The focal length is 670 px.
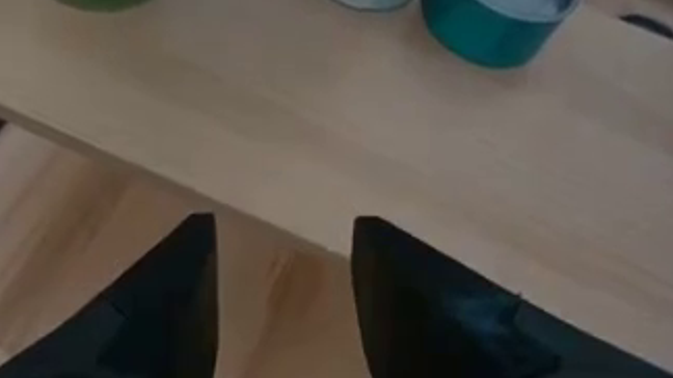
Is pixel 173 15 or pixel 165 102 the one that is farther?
pixel 173 15

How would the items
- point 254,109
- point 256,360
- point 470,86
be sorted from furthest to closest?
point 256,360 → point 470,86 → point 254,109

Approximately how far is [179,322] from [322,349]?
338 millimetres

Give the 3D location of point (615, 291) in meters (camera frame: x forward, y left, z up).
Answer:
(0.291, -0.109, -0.040)

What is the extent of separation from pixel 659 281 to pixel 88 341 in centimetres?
28.4

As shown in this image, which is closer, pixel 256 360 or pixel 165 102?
pixel 165 102

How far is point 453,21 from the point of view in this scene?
32.1 centimetres

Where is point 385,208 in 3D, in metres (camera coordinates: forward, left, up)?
(0.280, -0.018, -0.008)

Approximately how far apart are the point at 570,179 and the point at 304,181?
121 millimetres

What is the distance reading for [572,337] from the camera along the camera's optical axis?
0.238 ft

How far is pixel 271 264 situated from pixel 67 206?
129mm

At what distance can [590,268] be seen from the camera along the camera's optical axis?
0.293 metres

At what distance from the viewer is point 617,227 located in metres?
0.308

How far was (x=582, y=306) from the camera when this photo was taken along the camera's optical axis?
0.929 ft

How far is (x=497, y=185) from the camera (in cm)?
30.1

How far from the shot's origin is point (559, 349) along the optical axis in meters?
0.069

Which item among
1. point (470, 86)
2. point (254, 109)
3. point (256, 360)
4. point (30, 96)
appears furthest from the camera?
point (256, 360)

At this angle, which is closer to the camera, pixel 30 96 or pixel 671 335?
pixel 30 96

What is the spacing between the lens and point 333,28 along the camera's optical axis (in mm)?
321

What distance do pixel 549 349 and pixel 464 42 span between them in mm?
273

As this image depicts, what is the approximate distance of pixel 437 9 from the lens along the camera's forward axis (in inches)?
12.86

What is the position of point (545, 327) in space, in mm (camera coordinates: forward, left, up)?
(75, -21, -14)
